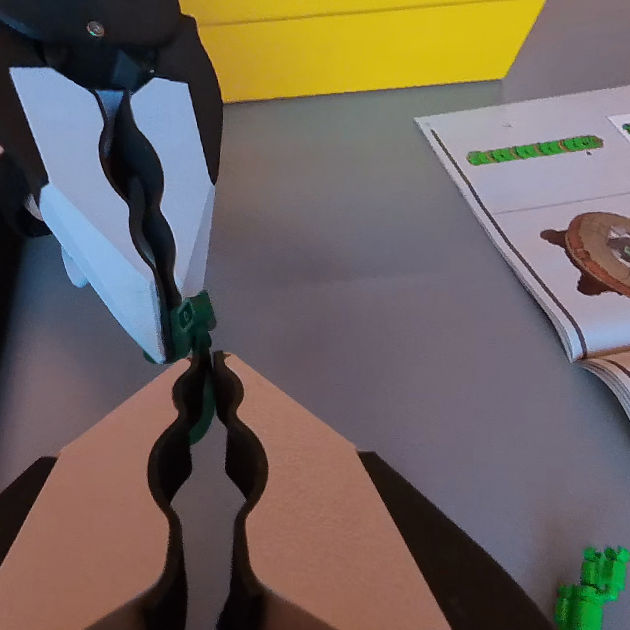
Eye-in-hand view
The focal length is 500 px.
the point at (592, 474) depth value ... 22 cm
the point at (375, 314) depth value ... 27 cm
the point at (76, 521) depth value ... 7 cm
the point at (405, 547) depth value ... 8 cm
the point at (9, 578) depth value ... 6 cm
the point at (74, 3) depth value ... 18 cm
